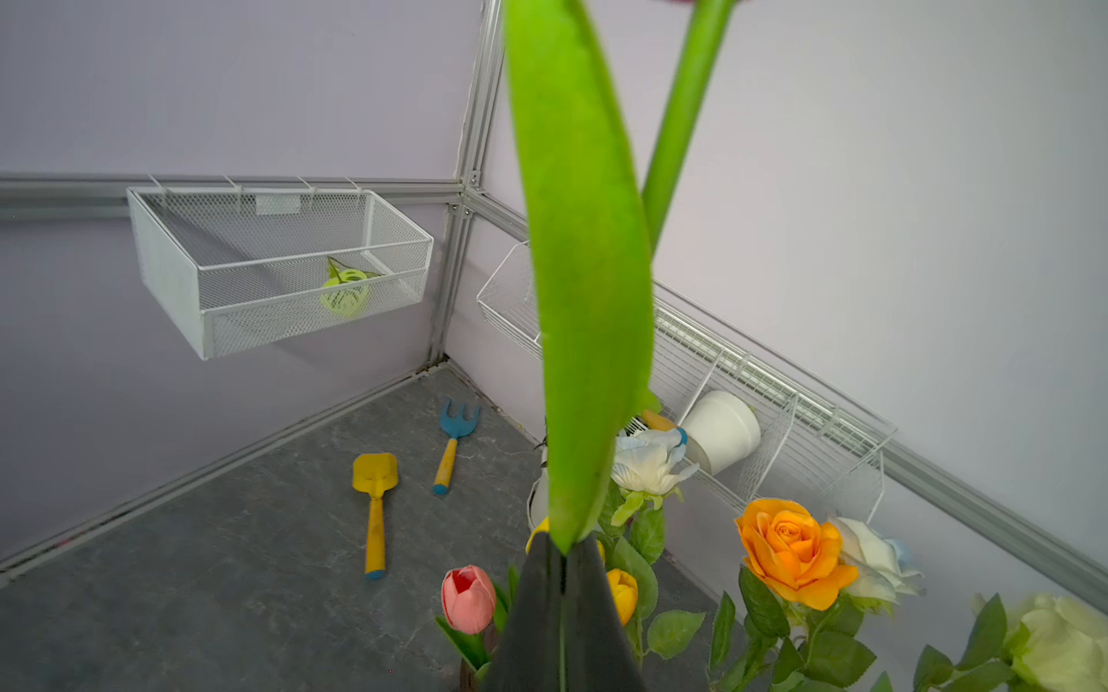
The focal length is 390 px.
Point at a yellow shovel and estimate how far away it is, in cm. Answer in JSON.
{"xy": [375, 467], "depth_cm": 65.7}
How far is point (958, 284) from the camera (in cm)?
41.9
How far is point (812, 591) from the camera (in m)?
0.273
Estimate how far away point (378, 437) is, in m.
0.719
